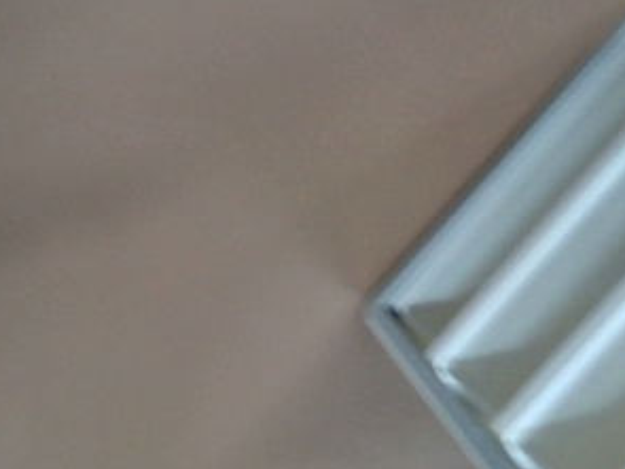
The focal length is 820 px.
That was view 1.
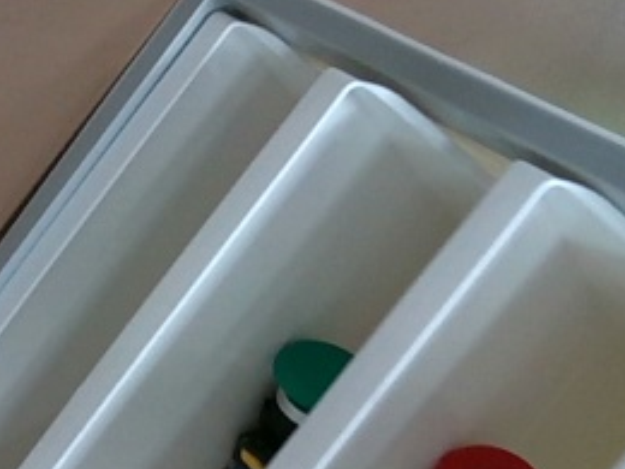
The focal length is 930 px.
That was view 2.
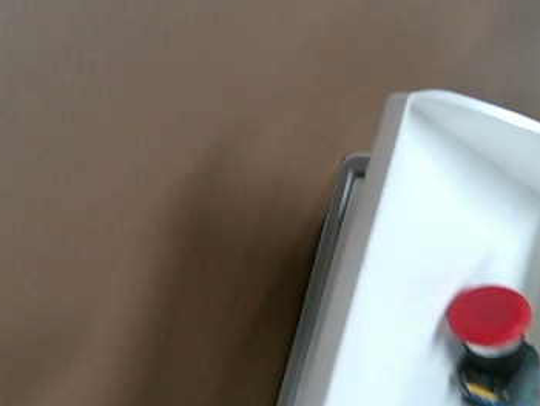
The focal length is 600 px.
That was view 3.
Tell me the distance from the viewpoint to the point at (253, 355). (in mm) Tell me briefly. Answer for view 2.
It's about 318 mm away.
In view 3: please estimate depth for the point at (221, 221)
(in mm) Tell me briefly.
It's about 387 mm away.
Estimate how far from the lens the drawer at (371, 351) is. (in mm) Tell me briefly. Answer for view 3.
Close to 276 mm.
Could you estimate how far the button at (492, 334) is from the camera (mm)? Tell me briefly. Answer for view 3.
306 mm, roughly.
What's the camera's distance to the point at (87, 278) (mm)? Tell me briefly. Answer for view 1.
Close to 477 mm.
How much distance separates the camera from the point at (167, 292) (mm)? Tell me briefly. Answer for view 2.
Looks like 281 mm.
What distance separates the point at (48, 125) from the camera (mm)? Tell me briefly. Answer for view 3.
Maybe 300 mm.
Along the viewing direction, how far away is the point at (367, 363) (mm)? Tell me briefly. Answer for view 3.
275 mm from the camera.
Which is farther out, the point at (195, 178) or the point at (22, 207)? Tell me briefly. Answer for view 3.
Looks like the point at (195, 178).
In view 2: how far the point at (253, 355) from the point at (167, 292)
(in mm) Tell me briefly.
roughly 50 mm
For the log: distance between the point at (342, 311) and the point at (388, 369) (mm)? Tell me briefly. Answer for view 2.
Straight line: 96 mm.
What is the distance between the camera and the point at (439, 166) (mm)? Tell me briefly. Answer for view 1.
Close to 527 mm.
